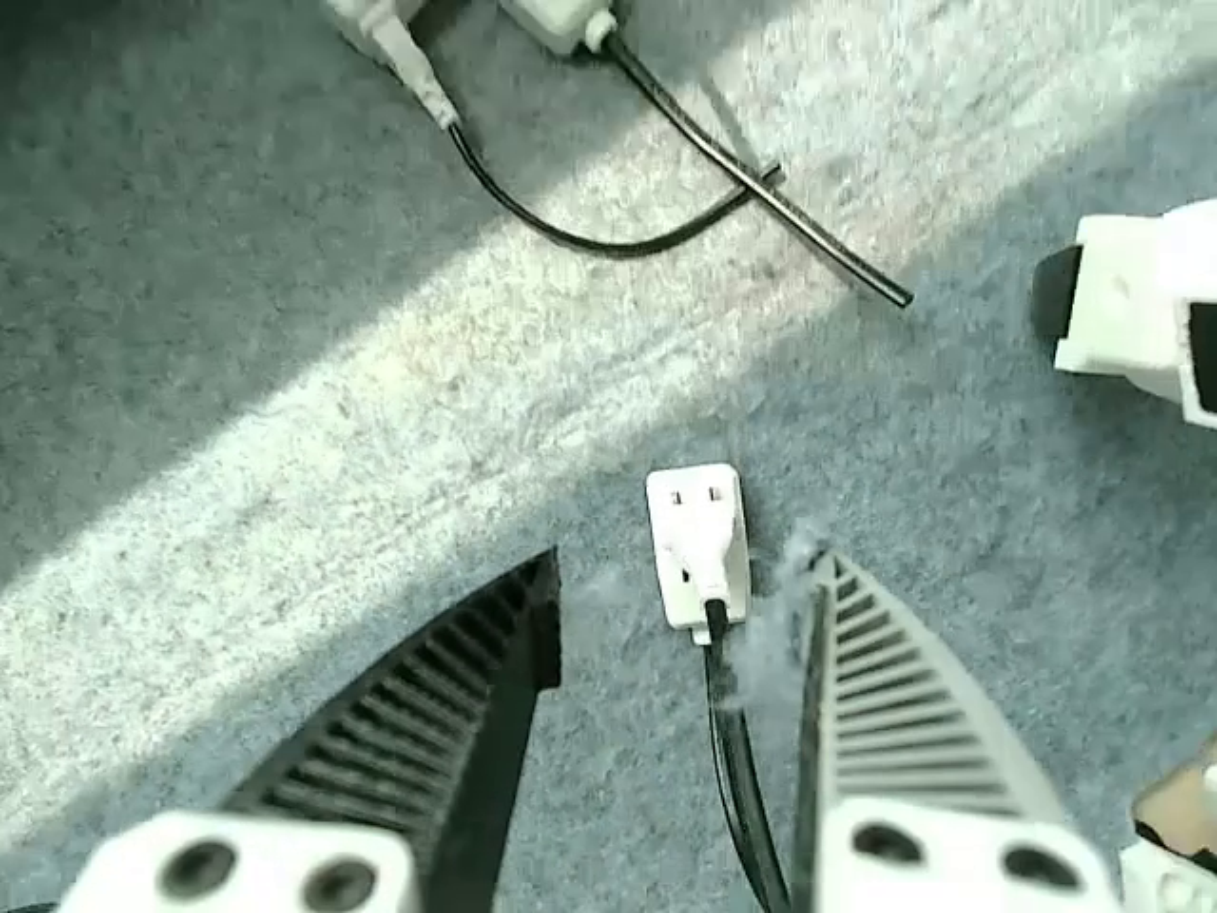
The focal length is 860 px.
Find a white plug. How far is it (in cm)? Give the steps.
Position in the image: (695, 503)
Endpoints: (656, 560), (747, 550)
Apparent size = √((747 − 656)² + (560 − 550)²) = 92 px
True size ≈ 3.0 cm
Depth = focal length × true size ÷ apparent size = 860 × 3.0 ÷ 92 = 28.0 cm
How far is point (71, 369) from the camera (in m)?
0.30
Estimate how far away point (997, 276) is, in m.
0.28
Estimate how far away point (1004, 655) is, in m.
0.28
